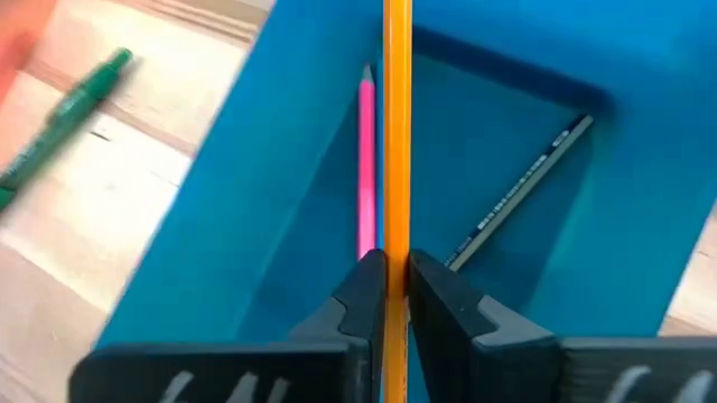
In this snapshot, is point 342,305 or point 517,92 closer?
point 342,305

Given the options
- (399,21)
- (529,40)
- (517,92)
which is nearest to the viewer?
(399,21)

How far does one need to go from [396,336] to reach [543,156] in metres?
0.096

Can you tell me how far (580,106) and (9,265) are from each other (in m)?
0.291

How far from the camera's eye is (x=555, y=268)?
14.2 centimetres

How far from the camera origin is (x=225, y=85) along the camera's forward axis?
0.185 m

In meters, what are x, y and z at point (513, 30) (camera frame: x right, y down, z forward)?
(0.053, -0.061, 0.128)

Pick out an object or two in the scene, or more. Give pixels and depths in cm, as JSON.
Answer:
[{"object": "orange pencil", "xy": [397, 123], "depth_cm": 10.2}, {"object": "thin dark stick", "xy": [521, 191], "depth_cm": 14.6}, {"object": "pink pencil", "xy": [366, 168], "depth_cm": 15.9}]

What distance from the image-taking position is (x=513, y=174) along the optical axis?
0.150 meters

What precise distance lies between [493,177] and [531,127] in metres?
0.026

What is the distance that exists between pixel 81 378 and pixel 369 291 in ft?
0.162

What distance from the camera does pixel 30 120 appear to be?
20.5 cm

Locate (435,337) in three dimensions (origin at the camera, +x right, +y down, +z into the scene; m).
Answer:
(0.015, 0.029, 0.077)

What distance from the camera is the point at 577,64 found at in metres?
0.131

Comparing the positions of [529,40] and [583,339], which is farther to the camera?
[529,40]

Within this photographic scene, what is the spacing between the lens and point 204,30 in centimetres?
19.2

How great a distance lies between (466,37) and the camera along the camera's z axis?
14.1 centimetres

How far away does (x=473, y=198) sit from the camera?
15.2cm
